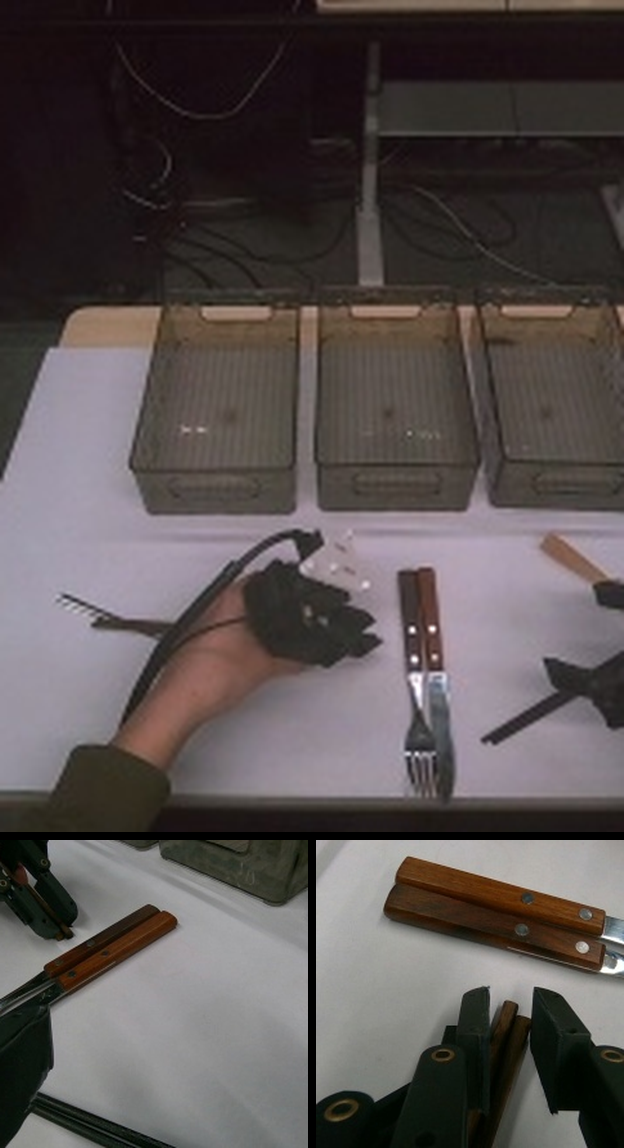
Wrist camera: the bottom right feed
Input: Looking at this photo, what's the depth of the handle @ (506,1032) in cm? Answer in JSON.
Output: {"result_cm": 9.8}
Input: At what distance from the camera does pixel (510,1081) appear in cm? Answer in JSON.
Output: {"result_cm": 9.4}
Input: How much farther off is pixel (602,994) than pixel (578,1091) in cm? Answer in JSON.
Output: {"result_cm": 5.3}
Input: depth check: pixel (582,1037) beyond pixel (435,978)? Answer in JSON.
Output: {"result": false}
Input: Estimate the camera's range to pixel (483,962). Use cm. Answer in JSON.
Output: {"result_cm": 12.5}
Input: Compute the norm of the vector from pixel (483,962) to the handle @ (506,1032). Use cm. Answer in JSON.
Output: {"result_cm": 3.9}
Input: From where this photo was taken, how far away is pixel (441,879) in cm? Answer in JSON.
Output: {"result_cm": 12.9}
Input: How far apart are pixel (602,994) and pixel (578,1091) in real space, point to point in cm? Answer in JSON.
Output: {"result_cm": 6.7}
